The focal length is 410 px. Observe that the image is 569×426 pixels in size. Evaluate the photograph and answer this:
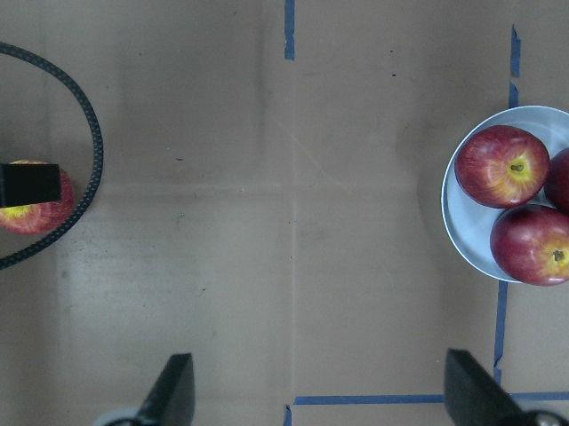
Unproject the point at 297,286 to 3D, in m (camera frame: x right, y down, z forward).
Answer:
(0.013, 0.078, 0.447)

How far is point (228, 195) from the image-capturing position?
1.422 feet

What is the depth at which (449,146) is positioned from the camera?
43.4 cm

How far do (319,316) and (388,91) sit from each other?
0.25m

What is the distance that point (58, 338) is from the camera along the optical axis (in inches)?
17.53

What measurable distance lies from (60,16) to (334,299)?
40.4cm

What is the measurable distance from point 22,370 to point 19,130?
0.851 ft

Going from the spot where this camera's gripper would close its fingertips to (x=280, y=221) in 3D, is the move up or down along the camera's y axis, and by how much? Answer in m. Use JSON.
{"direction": "up", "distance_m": 0.050}

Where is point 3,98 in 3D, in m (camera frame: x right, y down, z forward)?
(-0.286, -0.118, 0.415)

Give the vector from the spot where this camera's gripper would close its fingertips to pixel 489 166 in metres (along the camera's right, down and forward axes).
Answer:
(0.170, -0.101, 0.208)

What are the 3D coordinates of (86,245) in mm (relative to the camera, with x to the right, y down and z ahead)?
(-210, 33, 435)

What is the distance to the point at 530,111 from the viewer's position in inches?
16.34

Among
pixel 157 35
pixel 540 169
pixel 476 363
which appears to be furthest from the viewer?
pixel 157 35

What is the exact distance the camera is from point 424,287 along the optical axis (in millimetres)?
451

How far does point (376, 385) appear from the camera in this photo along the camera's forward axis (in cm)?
46.3

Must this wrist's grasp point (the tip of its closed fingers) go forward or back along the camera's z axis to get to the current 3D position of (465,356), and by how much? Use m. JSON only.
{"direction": "back", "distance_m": 0.023}

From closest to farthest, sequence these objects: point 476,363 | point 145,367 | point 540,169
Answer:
point 476,363, point 540,169, point 145,367

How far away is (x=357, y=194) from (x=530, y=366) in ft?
0.92

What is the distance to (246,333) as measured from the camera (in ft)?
1.48

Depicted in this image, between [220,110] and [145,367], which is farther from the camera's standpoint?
[145,367]

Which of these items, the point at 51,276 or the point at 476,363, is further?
the point at 51,276

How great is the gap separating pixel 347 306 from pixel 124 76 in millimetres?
335

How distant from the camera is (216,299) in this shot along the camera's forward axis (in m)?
0.45

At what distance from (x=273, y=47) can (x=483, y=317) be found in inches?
14.49

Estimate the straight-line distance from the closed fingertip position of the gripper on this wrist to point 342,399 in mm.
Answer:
343

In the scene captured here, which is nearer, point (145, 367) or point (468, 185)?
point (468, 185)

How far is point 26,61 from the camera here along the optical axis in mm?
412
